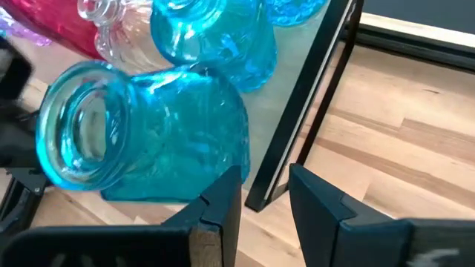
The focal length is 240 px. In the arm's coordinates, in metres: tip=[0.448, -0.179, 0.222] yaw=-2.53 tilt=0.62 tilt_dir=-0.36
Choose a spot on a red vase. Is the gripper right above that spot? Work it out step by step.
Red vase: pixel (50, 17)
Where the gripper would land: (314, 171)
Gap right in the picture ≈ -0.188 m
Gap up in the picture ≈ 0.128 m
Picture right, in the arm's axes = (cos(yaw), sin(yaw)) = (cos(-2.53), sin(-2.53)) = (-0.819, -0.574)
Picture up, in the arm's axes = (-sin(yaw), cos(yaw)) = (0.574, -0.819)
Move = gap right × picture right + gap up × picture up = -0.188 × (-0.819, -0.574) + 0.128 × (0.574, -0.819) = (0.227, 0.003) m
Goal = tip + move = (0.448, -0.179) + (0.227, 0.003) = (0.675, -0.176) m
Length of the move = √(0.227² + 0.003²) = 0.227 m
Lined up (within 0.02 m)? 0.227 ≥ 0.02, so no
